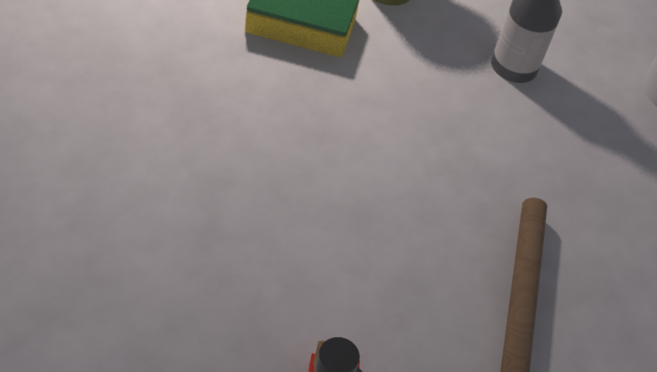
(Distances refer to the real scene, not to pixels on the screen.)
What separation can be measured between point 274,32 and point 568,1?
15.03 inches

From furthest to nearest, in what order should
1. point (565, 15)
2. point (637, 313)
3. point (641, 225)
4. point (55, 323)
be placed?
point (565, 15)
point (641, 225)
point (637, 313)
point (55, 323)

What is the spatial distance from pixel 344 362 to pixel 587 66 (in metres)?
0.570

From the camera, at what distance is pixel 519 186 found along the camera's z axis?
964 mm

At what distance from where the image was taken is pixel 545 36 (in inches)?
39.82

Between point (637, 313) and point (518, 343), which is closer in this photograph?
point (518, 343)

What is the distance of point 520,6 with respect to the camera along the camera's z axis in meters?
0.999

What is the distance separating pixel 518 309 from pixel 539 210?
0.119 m

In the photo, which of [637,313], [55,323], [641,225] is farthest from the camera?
[641,225]

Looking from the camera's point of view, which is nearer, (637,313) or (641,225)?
(637,313)

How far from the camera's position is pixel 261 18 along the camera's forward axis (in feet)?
3.388

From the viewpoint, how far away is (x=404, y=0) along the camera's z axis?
1.118 m

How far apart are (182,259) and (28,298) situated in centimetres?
13.7

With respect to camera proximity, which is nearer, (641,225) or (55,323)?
(55,323)

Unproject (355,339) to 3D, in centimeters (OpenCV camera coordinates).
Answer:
(2.3, 13.4, 82.6)

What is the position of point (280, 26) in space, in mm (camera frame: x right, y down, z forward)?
(-53, -175, 1035)

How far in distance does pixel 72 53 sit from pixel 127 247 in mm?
260

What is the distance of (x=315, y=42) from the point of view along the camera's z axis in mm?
1039

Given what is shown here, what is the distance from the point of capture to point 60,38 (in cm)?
101.3

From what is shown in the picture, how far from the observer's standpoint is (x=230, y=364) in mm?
795

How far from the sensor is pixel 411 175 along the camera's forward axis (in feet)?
3.130

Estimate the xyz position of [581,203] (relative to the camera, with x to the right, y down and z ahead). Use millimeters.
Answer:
(257, 18, 960)

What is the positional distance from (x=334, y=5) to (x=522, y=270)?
37.4 centimetres
